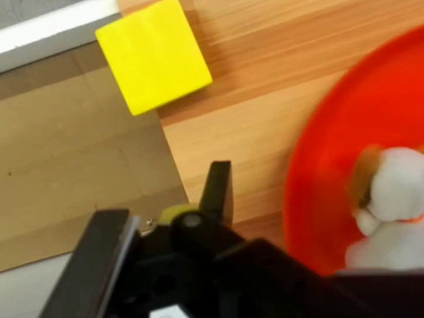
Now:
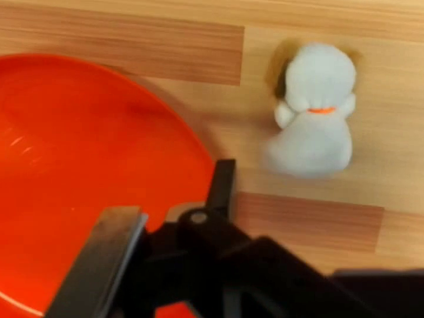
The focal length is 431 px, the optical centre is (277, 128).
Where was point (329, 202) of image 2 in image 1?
out of view
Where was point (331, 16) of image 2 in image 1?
out of view
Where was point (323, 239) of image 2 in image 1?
out of view
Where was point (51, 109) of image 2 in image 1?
[414, 96]
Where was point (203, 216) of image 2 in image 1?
on the gripper
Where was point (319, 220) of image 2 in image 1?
out of view
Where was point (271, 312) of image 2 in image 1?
on the gripper
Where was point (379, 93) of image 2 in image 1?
out of view
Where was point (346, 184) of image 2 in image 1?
out of view
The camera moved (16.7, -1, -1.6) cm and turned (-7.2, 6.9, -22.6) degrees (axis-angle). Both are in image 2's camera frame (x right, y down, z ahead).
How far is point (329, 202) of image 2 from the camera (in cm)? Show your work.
In image 1: out of view, so can't triangulate
Depth: about 23.7 cm
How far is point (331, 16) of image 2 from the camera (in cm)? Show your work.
In image 1: out of view, so can't triangulate
Depth: about 20.6 cm
